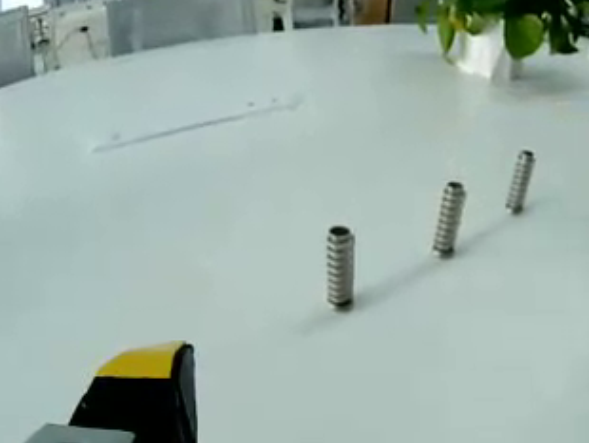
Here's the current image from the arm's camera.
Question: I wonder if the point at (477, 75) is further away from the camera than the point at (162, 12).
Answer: no

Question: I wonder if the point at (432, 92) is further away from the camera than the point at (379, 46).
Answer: no

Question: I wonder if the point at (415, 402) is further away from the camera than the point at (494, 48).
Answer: no

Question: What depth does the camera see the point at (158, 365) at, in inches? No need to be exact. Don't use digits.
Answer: four inches

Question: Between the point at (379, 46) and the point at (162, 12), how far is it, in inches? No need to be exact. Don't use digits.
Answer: twenty-four inches

